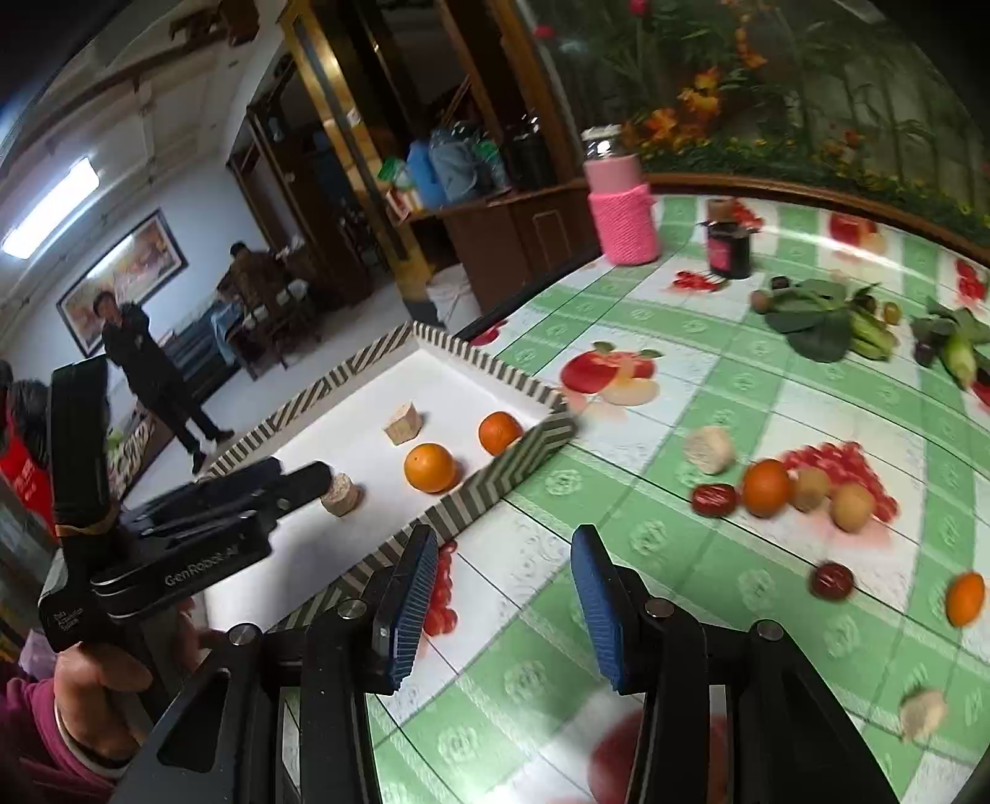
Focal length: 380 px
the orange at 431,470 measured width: 3.5 cm
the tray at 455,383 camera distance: 34.4 cm
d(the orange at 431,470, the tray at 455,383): 12.3 cm
